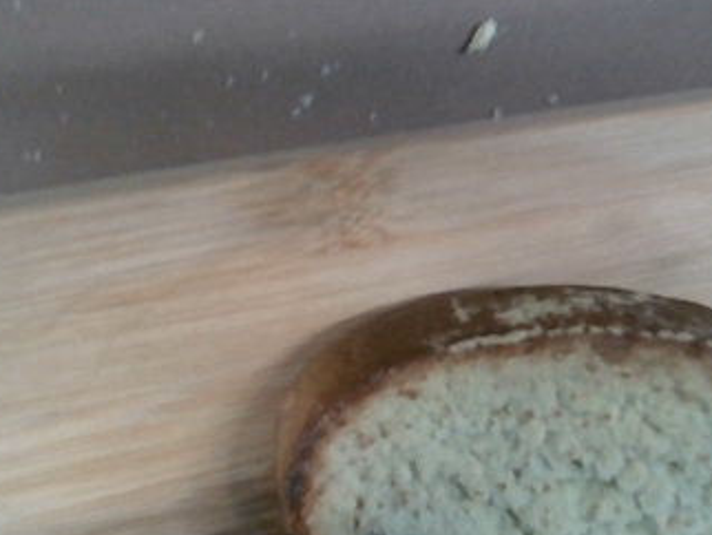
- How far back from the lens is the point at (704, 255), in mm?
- It's roughly 174 mm from the lens.
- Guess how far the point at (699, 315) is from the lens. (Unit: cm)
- Estimated at 16 cm.
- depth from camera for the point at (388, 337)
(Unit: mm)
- Looks like 148 mm.
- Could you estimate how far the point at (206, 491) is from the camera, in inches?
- It's roughly 6 in from the lens.
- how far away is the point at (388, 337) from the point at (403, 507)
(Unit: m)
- About 0.03 m.
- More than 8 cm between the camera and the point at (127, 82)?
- Yes
